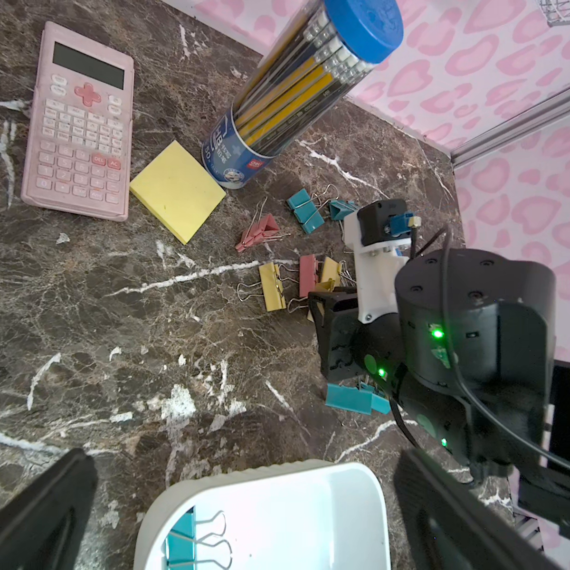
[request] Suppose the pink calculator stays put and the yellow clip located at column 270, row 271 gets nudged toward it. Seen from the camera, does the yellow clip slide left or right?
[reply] Left.
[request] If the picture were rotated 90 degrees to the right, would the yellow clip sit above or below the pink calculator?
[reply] Below.
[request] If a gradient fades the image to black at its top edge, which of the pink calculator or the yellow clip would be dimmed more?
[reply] The pink calculator.
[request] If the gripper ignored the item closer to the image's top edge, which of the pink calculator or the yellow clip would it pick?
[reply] The yellow clip.
